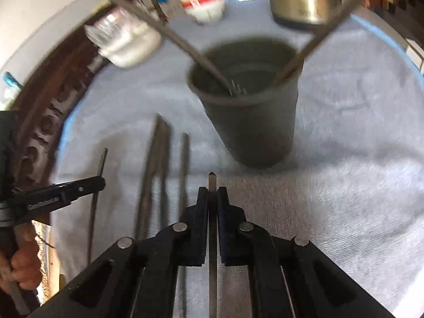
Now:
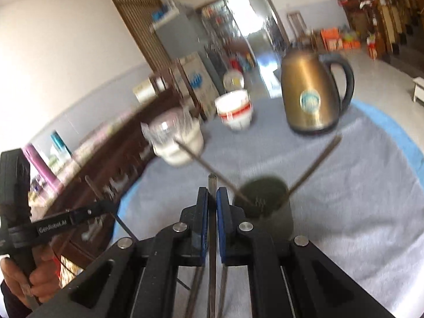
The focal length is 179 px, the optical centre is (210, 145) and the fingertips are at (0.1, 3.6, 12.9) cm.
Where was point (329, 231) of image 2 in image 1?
[347, 148]
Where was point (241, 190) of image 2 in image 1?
[207, 55]
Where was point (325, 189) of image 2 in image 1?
[333, 90]
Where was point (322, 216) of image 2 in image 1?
[334, 125]
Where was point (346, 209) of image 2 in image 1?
[366, 123]
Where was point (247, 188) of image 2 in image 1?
[217, 52]
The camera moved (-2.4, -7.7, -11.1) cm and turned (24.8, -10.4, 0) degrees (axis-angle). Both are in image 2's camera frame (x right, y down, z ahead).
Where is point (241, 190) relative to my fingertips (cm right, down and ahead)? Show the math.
In image 1: (207, 55)
Lens distortion: too large to triangulate
Depth by eye ≈ 25.5 cm
Right of the camera ≈ 4.6 cm
Down from the camera ≈ 6.7 cm
From the fingertips = (right, down, depth) - fingertips = (4.6, 6.7, 25.5) - (0.1, 3.6, 12.9) = (4.5, 3.1, 12.6) cm
Between the fingers? no
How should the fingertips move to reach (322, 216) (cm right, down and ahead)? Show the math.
In image 1: (334, 125)
Lens distortion: too large to triangulate
Depth by eye ≈ 24.0 cm
Right of the camera ≈ 18.8 cm
Down from the camera ≈ 11.9 cm
From the fingertips = (right, down, depth) - fingertips = (18.8, 11.9, 24.0) - (0.1, 3.6, 12.9) = (18.7, 8.3, 11.1) cm
Between the fingers? no
